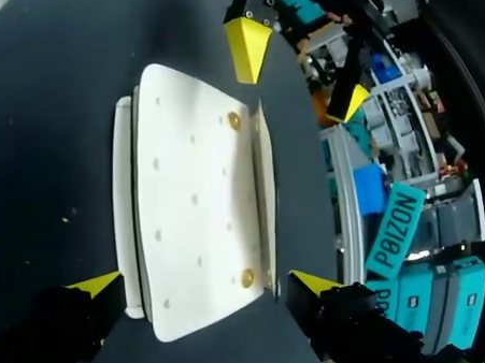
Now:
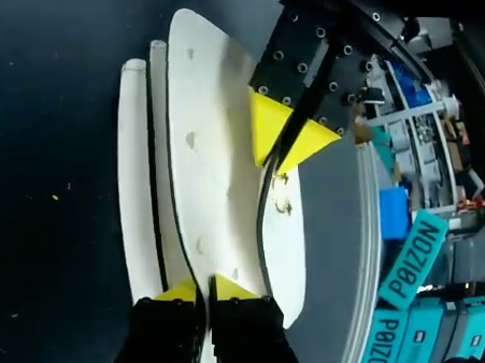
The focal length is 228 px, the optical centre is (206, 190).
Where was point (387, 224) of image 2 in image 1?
[365, 201]
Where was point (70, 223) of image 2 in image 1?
[79, 236]
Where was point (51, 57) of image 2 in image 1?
[41, 109]
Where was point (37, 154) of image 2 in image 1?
[47, 189]
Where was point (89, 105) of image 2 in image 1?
[79, 146]
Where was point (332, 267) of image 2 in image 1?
[305, 247]
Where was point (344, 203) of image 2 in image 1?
[311, 188]
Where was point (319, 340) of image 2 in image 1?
hidden
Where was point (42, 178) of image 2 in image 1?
[54, 207]
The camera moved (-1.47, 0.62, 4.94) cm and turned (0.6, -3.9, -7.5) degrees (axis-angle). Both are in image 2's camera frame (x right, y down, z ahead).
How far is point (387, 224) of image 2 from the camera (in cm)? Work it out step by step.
Match in image 1: (365, 201)
Lens distortion: too large to triangulate
Depth: about 63.2 cm
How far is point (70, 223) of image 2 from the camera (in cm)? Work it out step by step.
Match in image 1: (79, 236)
Lens distortion: too large to triangulate
Depth: about 11.2 cm
